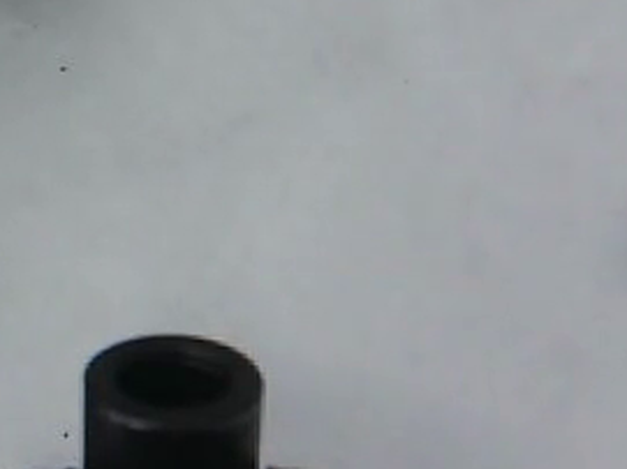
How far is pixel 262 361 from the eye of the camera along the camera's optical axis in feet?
1.031

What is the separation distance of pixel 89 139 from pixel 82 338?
0.190ft

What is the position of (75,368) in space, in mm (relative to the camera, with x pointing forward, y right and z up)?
(322, -68, -39)

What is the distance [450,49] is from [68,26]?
11.0cm

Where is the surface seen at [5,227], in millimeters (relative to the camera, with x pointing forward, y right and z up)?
(327, -90, 2)

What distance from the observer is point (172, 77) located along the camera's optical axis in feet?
1.061

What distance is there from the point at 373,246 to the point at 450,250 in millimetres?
20

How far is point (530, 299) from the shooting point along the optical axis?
0.306 m

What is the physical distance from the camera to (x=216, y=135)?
1.051 ft

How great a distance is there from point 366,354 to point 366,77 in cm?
7.6

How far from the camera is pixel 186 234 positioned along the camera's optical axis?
0.320m

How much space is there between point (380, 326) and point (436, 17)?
85 millimetres

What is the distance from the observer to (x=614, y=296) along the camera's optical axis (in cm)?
30.3

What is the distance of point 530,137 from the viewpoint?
309mm

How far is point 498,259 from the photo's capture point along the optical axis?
308 millimetres

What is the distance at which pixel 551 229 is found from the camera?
0.306 meters

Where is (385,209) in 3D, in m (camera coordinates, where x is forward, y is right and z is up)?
(0.312, 0.019, 0.007)

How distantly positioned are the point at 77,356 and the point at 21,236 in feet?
0.129
